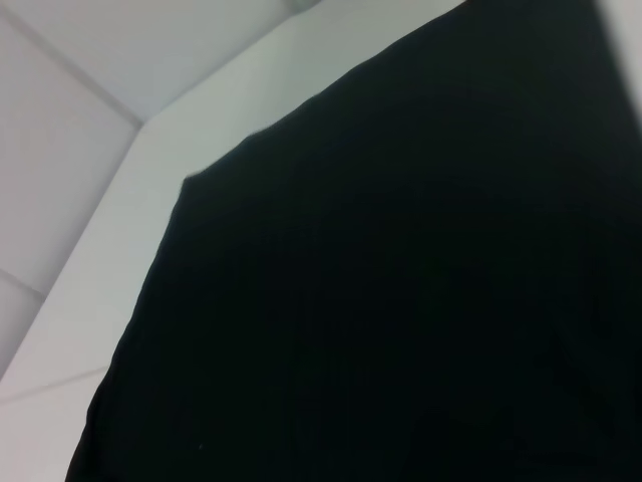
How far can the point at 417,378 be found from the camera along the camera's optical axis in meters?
0.34

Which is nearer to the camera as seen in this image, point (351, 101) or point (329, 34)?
point (351, 101)

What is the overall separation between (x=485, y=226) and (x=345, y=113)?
258 mm

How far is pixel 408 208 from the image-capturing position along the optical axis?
1.446 feet

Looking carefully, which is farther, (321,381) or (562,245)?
(321,381)

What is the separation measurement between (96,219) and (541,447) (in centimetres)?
83.9

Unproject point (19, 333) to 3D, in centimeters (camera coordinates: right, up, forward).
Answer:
(-44.2, -13.1, 88.4)

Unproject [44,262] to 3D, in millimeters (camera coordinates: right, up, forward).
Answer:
(-432, -30, 939)

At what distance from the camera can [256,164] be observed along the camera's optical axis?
66.9 centimetres

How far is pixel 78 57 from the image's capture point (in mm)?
1036

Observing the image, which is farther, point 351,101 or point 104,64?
point 104,64

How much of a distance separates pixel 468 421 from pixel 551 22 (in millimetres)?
313

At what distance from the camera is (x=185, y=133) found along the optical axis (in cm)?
92.6

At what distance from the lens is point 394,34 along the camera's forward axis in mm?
642

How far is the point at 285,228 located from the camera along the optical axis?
54.2cm

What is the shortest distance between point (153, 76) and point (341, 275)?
739mm

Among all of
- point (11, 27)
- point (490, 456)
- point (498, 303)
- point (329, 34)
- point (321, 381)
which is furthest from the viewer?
point (11, 27)

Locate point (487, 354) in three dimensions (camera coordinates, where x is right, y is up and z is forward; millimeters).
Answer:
(85, -59, 322)

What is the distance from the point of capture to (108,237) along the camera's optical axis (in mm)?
869

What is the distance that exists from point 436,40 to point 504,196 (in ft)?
0.77

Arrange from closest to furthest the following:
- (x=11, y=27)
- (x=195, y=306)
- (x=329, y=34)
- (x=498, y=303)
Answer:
(x=498, y=303)
(x=195, y=306)
(x=329, y=34)
(x=11, y=27)

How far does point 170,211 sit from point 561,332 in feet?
1.87

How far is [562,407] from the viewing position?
0.28 meters
